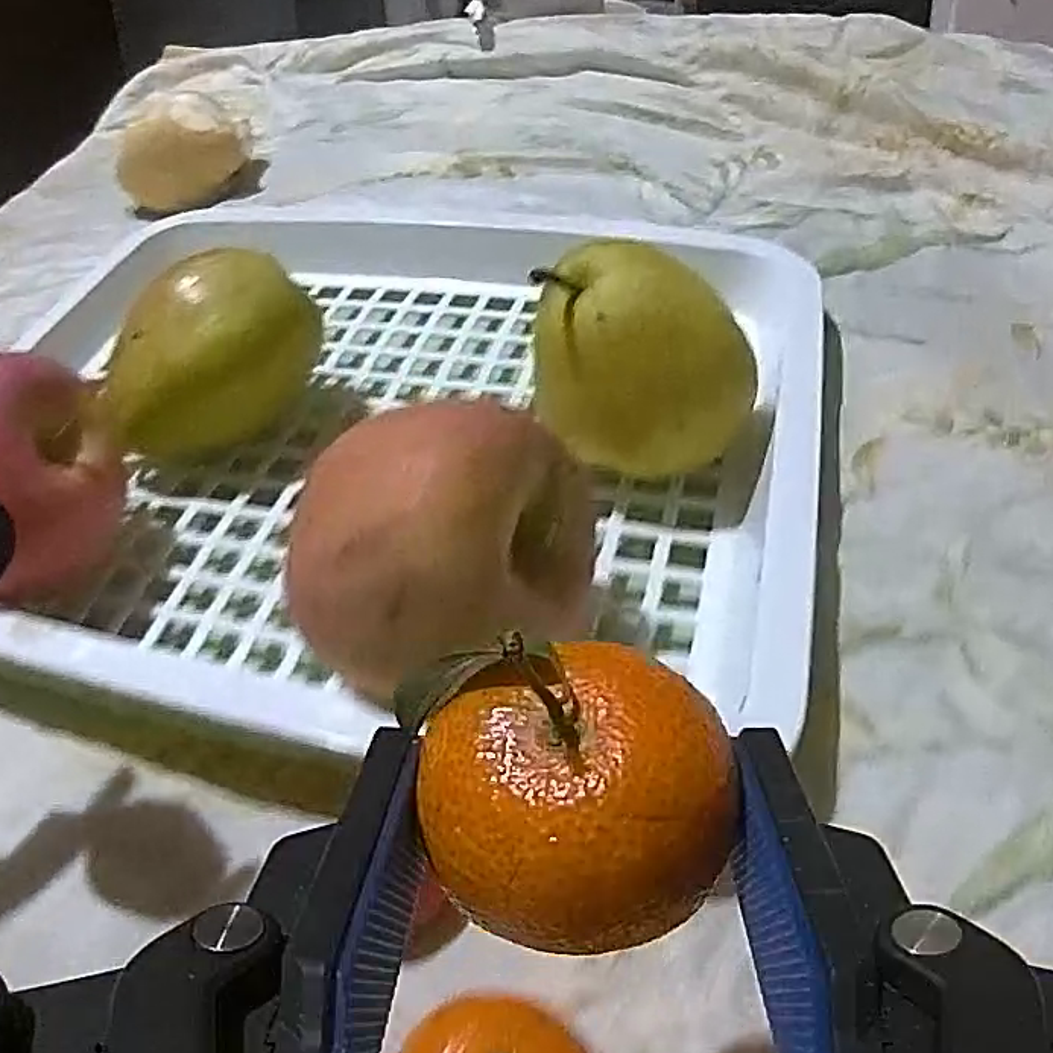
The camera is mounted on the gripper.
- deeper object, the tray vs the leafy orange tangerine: the tray
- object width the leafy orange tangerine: 4 cm
